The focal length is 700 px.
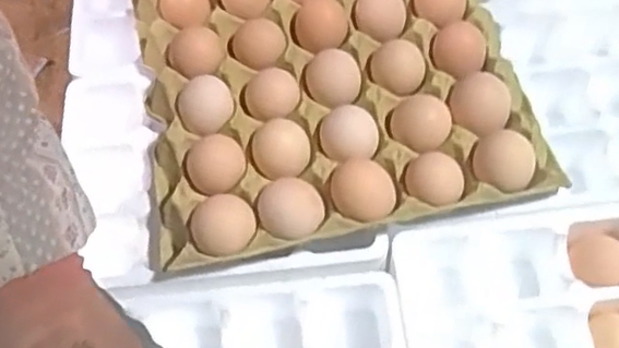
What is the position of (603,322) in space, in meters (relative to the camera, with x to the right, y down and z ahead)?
(0.209, 0.106, 0.492)

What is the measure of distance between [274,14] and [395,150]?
15.0 cm

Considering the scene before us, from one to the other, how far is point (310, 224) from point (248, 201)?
0.046 meters

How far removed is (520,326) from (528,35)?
0.239 metres

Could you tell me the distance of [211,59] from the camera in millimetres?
516

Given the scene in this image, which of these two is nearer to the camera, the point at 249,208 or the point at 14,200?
the point at 14,200

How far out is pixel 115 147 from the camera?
1.779 feet

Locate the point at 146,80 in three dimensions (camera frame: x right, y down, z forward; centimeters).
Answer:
(-13.3, -7.7, 57.2)

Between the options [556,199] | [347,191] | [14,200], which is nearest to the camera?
[14,200]

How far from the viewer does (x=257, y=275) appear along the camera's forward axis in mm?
486

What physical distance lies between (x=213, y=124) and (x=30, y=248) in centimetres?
17.5

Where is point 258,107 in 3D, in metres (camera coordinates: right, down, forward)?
(-0.038, -0.049, 0.514)

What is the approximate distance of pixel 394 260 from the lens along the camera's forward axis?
0.503m

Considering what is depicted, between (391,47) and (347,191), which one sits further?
(391,47)

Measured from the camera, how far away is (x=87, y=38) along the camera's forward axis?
59.8 cm

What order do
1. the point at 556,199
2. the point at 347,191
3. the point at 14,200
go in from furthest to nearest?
the point at 556,199 → the point at 347,191 → the point at 14,200

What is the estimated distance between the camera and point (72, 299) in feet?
1.244

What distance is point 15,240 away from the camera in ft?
1.181

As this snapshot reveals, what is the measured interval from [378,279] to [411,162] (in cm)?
8.5

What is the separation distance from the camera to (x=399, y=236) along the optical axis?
1.637 ft

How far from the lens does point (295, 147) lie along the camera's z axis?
477mm

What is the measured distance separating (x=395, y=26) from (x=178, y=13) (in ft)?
0.565

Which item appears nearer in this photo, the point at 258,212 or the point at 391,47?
the point at 258,212
